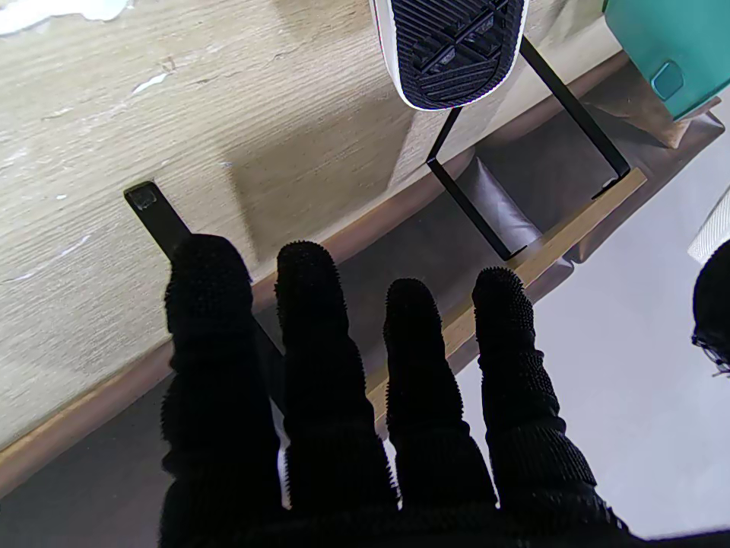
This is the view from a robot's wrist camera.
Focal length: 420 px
range to the surface at (663, 71) - 37.1 centimetres
the surface at (439, 94) camera depth - 20.3 centimetres
depth of the surface at (591, 170) - 56.4 centimetres
the surface at (495, 98) camera depth - 44.9 centimetres
the surface at (638, 294) depth estimate - 52.2 centimetres
the surface at (574, 255) z distance from camera - 52.7 centimetres
distance camera to the surface at (372, 123) - 31.9 centimetres
